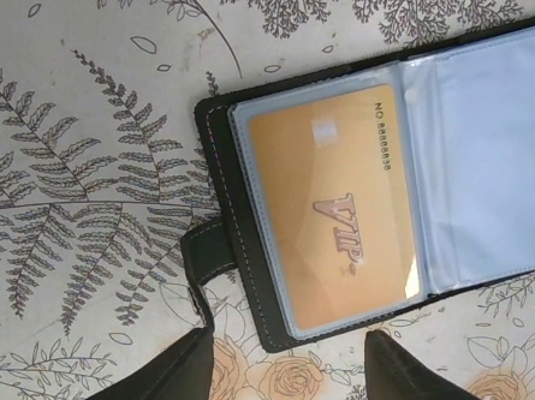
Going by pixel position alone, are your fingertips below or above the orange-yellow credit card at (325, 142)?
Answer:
The fingertips appear below the orange-yellow credit card at (325, 142) in the photo.
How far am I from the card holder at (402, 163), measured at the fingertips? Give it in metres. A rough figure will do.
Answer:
The gap between the jaw tips and the card holder at (402, 163) is about 0.09 metres.
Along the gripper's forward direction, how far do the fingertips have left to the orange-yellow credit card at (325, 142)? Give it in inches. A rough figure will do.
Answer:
Looking down the gripper's axis, the fingertips are behind the orange-yellow credit card at (325, 142) by 3 inches.
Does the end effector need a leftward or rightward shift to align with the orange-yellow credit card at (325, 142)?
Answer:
The side of the gripper that the orange-yellow credit card at (325, 142) is on is the right.
